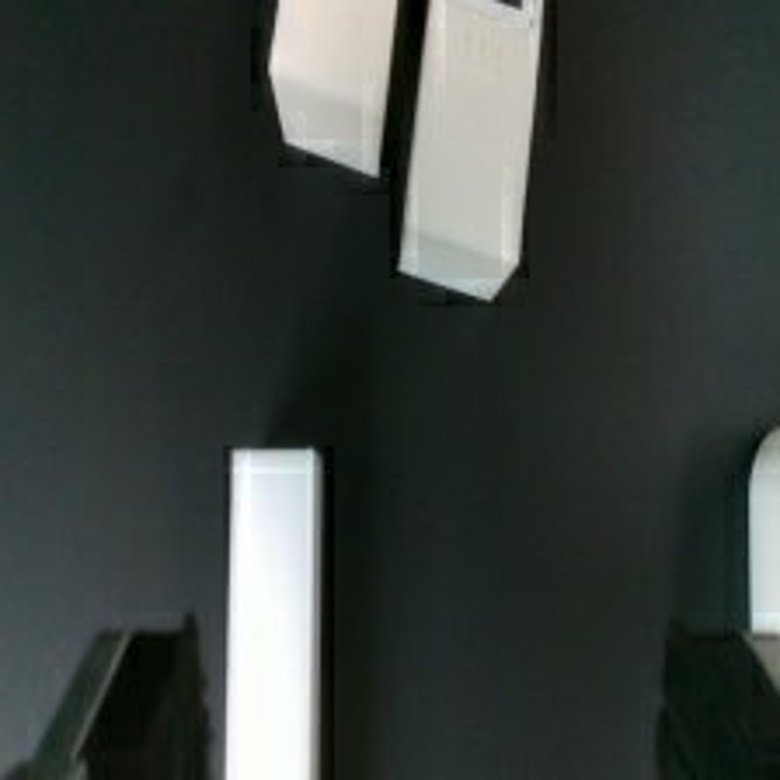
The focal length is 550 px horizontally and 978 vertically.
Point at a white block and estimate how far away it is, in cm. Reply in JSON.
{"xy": [482, 60], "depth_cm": 15.0}
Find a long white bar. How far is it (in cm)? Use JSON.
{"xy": [273, 492], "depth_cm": 13.9}
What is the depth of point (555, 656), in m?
0.171
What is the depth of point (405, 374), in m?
0.174
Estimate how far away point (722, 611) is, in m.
0.176
